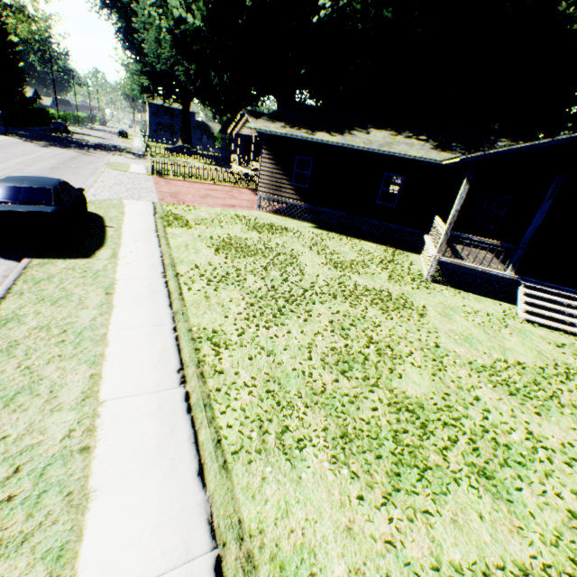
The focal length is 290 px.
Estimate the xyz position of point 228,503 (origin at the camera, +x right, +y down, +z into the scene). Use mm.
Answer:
(-671, 2405, 3227)

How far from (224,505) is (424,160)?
15.0m

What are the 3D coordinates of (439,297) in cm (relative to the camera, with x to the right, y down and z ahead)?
(533, 33, 1019)

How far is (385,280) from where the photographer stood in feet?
35.5

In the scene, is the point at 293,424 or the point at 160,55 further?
the point at 160,55

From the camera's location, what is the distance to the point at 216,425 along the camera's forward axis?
4.16m

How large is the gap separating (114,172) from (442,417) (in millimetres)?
25337

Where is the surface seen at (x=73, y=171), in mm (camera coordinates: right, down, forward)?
(-14382, -7809, 19297)

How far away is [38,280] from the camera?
659 centimetres

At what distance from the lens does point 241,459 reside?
379cm

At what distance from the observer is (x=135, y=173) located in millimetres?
22781

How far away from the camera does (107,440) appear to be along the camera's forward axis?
3.62 metres

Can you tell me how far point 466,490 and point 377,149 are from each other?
13710 millimetres

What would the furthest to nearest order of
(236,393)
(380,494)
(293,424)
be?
(236,393) → (293,424) → (380,494)

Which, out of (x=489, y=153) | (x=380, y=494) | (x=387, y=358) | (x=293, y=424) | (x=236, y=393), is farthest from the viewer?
(x=489, y=153)

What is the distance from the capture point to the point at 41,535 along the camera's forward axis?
2.71 m

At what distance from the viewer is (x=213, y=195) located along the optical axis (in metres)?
20.4

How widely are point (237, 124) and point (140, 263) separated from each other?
99.1ft

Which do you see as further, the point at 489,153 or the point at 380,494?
the point at 489,153

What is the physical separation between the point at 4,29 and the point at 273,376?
79.2 meters

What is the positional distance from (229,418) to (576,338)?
36.0 ft

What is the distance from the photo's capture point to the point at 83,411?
154 inches

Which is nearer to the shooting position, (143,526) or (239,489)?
(143,526)
